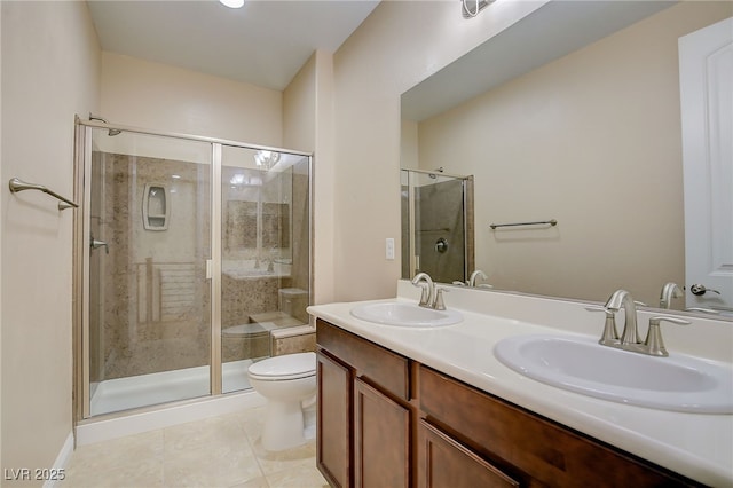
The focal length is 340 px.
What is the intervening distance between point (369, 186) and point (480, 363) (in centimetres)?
158

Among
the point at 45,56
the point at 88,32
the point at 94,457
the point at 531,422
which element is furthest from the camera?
the point at 88,32

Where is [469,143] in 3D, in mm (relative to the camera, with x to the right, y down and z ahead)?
(461, -451, 1533)

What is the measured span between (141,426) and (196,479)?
28.3 inches

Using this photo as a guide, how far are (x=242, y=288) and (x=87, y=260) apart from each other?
1017mm

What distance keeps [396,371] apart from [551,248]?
71 cm

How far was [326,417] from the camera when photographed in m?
1.48

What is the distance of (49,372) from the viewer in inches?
58.4

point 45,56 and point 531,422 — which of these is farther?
point 45,56

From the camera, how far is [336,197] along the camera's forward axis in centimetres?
265

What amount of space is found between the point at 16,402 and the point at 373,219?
175 cm

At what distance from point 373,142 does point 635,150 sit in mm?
1422

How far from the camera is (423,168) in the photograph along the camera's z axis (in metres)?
1.79

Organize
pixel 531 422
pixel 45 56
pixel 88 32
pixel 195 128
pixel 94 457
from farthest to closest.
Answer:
pixel 195 128, pixel 88 32, pixel 94 457, pixel 45 56, pixel 531 422

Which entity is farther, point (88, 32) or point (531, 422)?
point (88, 32)

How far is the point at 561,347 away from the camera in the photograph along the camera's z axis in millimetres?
952

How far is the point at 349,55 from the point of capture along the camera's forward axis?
243 centimetres

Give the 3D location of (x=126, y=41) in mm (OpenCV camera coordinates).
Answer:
(-1757, -1480, 2494)

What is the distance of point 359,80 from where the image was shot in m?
2.32

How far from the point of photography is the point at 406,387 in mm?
999

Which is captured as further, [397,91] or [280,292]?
[280,292]

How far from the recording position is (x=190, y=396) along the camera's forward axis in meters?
2.34

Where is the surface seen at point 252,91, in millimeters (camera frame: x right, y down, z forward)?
(-1074, -1441, 3209)
